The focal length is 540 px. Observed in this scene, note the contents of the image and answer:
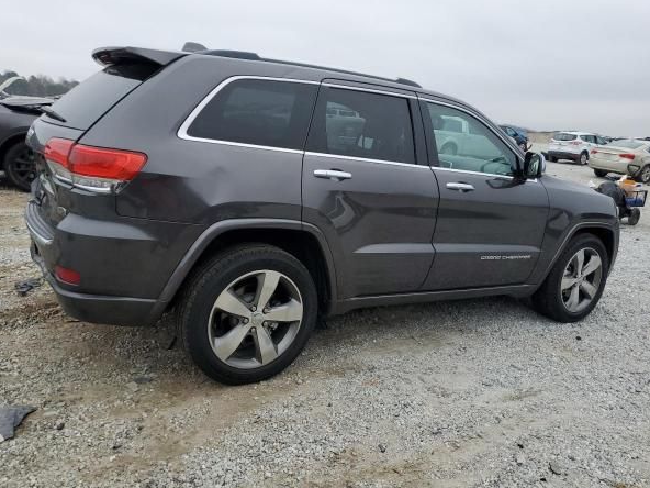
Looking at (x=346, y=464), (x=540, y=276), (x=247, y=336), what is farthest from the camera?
(x=540, y=276)

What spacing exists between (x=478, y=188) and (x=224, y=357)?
81.5 inches

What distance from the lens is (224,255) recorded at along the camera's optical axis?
288 cm

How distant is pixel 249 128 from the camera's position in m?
2.92

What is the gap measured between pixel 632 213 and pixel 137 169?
1010cm

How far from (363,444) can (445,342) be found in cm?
147

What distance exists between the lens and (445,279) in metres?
3.78

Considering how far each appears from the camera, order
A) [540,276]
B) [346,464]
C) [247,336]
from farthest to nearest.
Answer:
[540,276] → [247,336] → [346,464]

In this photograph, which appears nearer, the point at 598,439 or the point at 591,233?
the point at 598,439

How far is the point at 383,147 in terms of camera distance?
3395 millimetres

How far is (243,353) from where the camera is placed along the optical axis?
3.15 m

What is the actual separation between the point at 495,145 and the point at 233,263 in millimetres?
2244

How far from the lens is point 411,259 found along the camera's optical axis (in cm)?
351

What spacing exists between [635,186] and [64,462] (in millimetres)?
10792

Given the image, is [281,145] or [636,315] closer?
[281,145]

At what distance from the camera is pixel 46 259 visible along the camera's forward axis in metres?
2.80

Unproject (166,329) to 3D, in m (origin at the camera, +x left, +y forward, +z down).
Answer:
(1.10, 3.71, 0.59)

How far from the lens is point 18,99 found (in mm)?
7645

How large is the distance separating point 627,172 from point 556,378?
60.9 feet

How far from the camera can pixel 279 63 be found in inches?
123

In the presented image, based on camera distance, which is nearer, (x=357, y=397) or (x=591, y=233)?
(x=357, y=397)

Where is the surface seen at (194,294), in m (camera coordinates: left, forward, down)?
(0.68, 2.81, 0.26)

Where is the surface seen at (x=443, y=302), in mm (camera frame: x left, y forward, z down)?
(-1047, 4746, 521)
